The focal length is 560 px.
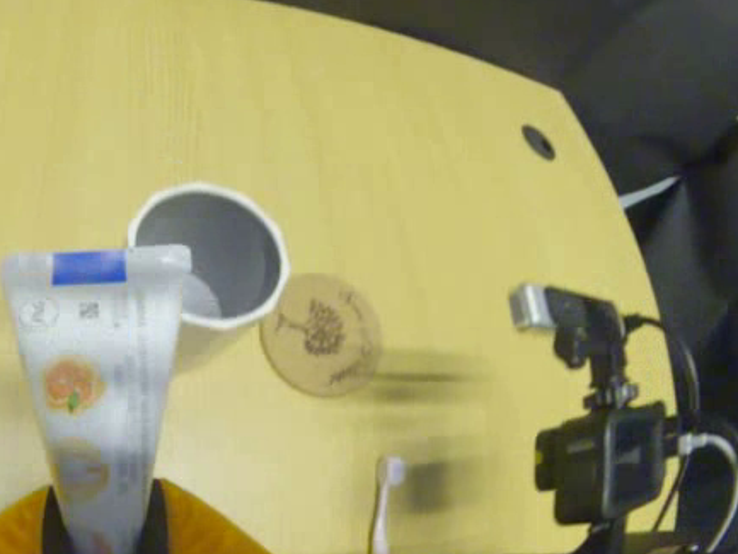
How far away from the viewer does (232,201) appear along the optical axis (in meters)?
0.294

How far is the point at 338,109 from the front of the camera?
1.782 ft

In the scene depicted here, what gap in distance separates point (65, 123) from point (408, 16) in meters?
0.507

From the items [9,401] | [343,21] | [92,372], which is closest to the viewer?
[92,372]

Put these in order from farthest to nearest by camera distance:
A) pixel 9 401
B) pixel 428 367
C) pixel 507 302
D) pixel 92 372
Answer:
1. pixel 507 302
2. pixel 428 367
3. pixel 9 401
4. pixel 92 372

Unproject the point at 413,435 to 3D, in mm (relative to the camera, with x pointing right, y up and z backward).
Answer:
(43, -134, -409)

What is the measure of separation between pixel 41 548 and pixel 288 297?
0.316m

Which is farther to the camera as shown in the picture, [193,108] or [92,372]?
[193,108]

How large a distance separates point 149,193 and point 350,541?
0.330 meters

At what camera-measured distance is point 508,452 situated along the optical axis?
458 millimetres

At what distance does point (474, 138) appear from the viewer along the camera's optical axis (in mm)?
645

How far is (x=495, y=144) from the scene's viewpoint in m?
0.665

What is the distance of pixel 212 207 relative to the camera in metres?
0.295

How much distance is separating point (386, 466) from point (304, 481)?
0.224 ft

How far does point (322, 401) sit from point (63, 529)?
0.285 m

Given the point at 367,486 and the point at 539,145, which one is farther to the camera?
the point at 539,145

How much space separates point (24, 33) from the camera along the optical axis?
15.80 inches

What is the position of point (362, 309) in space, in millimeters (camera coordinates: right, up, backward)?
(-5, -28, -429)

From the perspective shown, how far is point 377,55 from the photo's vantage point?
2.109 ft

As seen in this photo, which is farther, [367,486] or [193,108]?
[193,108]

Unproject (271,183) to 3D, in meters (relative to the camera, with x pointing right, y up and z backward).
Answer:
(-0.080, 0.090, -0.449)

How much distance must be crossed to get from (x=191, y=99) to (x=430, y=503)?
0.440 m

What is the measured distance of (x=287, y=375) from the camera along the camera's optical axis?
1.212 feet
